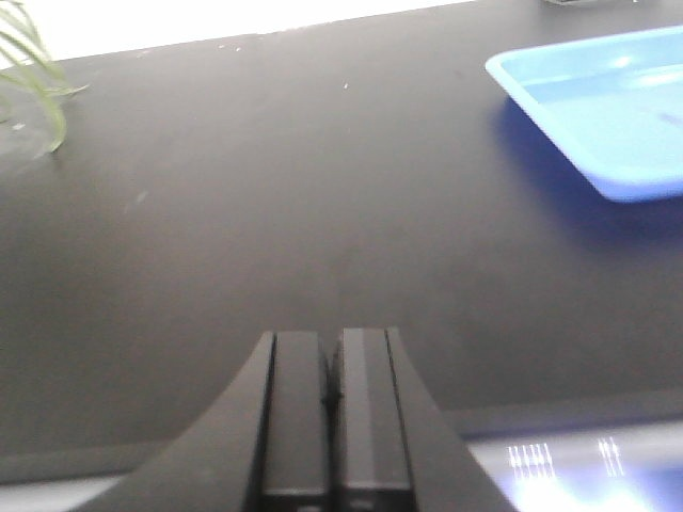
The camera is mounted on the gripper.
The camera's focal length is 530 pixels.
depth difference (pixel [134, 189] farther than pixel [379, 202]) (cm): 6.8
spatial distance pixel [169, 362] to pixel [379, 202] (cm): 18.7
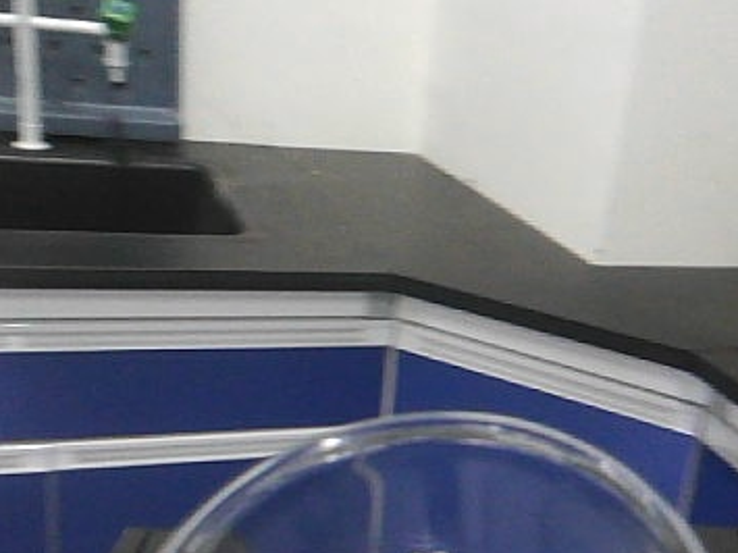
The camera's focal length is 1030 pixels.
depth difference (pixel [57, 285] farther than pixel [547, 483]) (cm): 100.8
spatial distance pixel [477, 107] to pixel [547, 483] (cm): 162.0
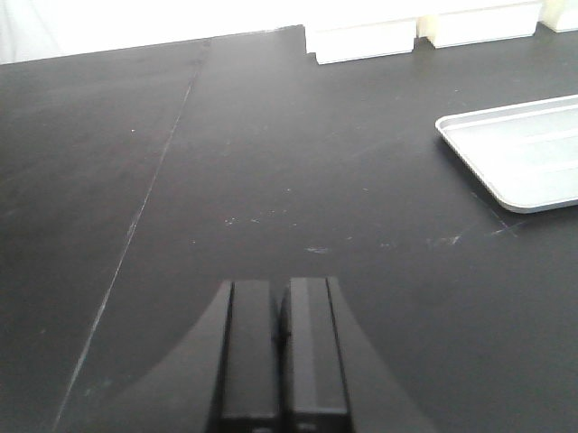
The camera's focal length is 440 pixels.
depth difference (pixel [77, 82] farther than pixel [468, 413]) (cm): 47.2
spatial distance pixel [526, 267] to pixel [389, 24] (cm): 39.4
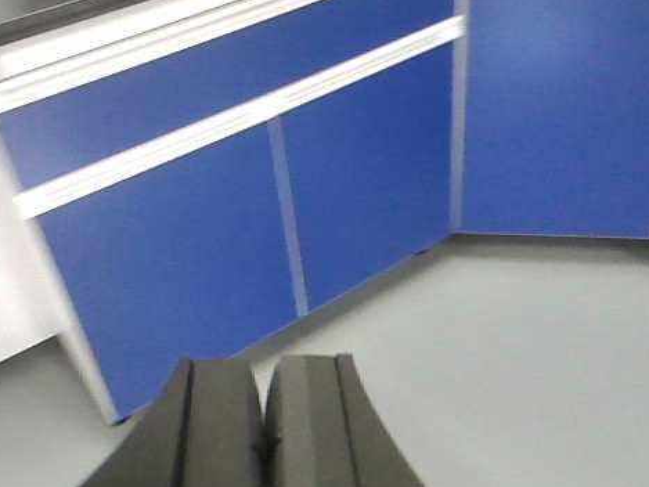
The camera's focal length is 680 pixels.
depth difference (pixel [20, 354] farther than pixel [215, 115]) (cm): 36.8
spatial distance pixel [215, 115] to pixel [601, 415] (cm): 75.8
